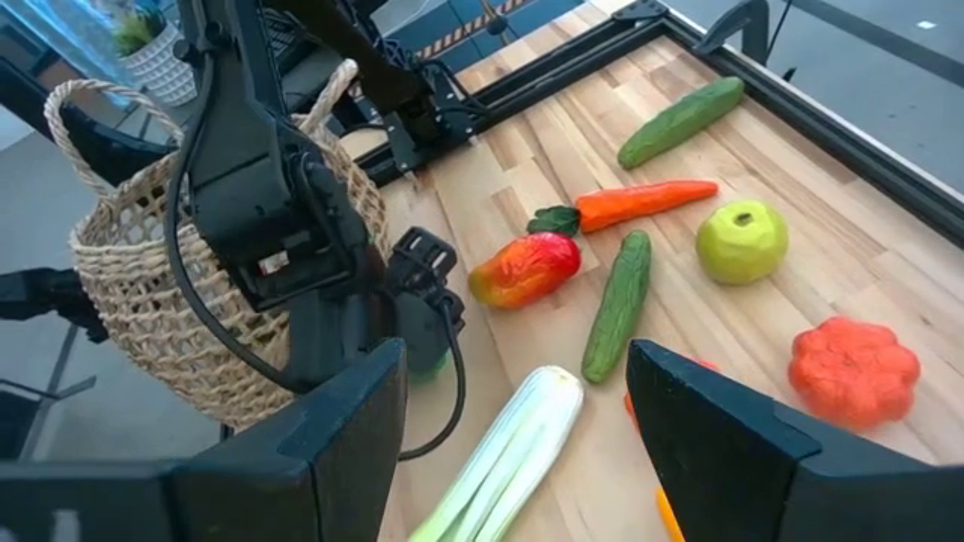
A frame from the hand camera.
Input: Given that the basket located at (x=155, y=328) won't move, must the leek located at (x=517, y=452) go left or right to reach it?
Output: Left.
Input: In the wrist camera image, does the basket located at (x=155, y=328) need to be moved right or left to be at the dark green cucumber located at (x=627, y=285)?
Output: Right.
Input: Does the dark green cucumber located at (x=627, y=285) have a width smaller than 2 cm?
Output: No.
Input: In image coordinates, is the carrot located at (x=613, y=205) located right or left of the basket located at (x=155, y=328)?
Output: Right.
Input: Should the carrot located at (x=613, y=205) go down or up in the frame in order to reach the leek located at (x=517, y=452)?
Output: Down.
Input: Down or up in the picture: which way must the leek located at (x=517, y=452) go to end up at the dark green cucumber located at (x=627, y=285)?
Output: Up.
